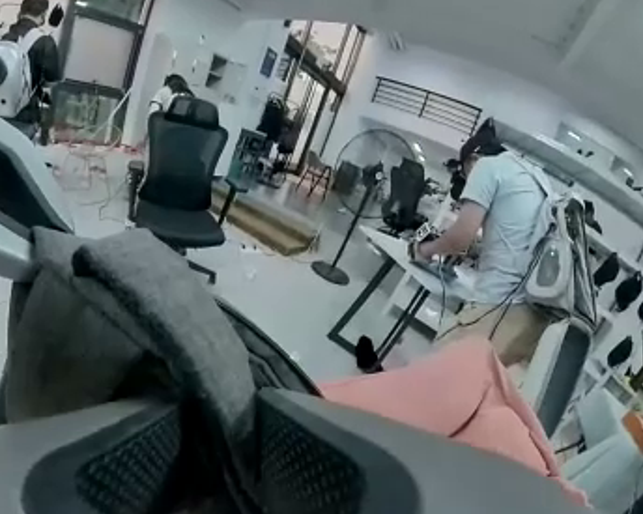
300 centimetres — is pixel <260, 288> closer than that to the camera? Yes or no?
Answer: Yes.
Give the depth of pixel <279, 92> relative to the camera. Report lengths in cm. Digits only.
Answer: 476.0
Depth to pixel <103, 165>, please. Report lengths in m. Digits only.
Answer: 2.281
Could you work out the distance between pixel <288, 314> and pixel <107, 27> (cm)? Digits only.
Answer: 361.3
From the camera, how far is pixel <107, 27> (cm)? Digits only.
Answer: 198.6
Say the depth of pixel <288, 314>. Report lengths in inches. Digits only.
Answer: 76.8
